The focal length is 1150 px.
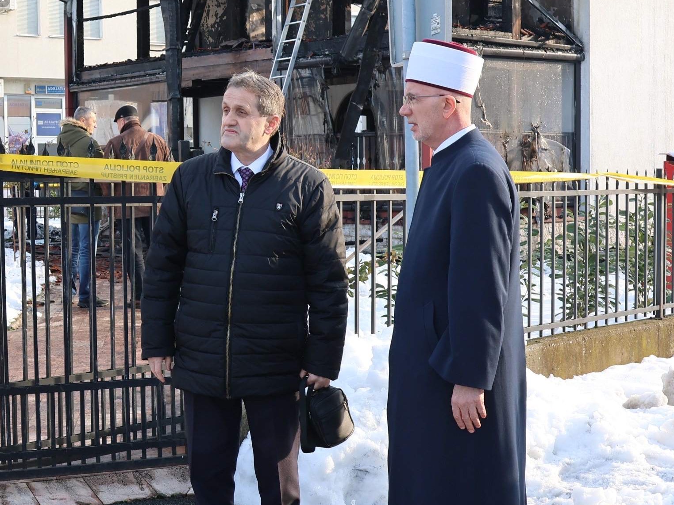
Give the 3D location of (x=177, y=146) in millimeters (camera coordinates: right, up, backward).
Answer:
(-769, 517, -5640)

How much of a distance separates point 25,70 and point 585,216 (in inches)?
1418

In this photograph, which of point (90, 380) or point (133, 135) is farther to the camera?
point (133, 135)

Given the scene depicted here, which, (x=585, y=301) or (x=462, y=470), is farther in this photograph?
(x=585, y=301)

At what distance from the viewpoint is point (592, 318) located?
8.46 m

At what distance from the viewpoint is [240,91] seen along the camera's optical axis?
422cm

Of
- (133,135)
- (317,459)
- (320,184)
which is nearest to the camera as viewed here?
(320,184)

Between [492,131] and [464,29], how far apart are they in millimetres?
1547

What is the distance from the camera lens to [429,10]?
16.2 ft

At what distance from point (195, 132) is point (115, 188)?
17.5 m

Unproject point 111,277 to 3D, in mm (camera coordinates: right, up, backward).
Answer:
(-1086, -118, -5654)

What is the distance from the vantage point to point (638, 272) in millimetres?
8929

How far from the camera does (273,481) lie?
429cm

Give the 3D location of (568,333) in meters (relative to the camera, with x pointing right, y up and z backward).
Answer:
(1.67, -0.59, -8.23)

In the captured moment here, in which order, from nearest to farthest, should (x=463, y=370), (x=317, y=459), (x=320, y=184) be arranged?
(x=463, y=370) → (x=320, y=184) → (x=317, y=459)

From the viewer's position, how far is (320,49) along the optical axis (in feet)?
57.0

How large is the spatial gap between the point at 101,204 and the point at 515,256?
2594mm

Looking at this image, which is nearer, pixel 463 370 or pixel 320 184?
pixel 463 370

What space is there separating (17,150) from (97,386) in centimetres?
2882

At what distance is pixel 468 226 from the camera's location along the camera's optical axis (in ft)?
11.1

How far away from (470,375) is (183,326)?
1339 millimetres

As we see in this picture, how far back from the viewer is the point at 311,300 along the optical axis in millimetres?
4272

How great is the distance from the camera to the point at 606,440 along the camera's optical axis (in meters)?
5.93
